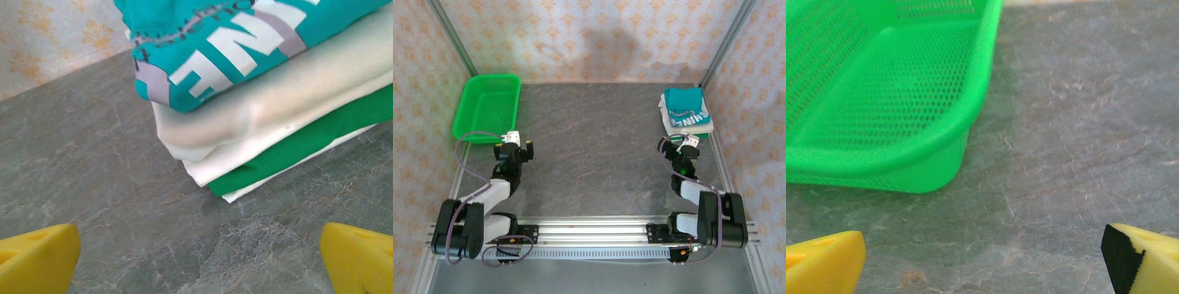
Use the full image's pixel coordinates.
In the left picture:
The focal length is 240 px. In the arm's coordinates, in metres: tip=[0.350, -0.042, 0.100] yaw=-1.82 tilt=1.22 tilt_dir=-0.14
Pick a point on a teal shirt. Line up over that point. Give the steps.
Teal shirt: at (245, 36)
Where the gripper would land: (236, 286)
Error right in the picture ≈ 0.033 m
Error up in the picture ≈ 0.096 m
Picture right, in the arm's axes = (cos(yaw), sin(yaw)) = (cos(-1.82), sin(-1.82)) = (-0.247, -0.969)
Picture up, in the arm's axes = (-sin(yaw), cos(yaw)) = (0.969, -0.247)
Move = error right * picture right + error up * picture up = 0.033 * (-0.247, -0.969) + 0.096 * (0.969, -0.247) = (0.085, -0.056) m
Goal = tip + move = (0.350, -0.042) + (0.085, -0.056) = (0.435, -0.098) m
Length of the move = sqrt(0.085^2 + (-0.056)^2) = 0.102 m
Lined up to begin with (within 0.02 m)? 0.102 >= 0.02, so no
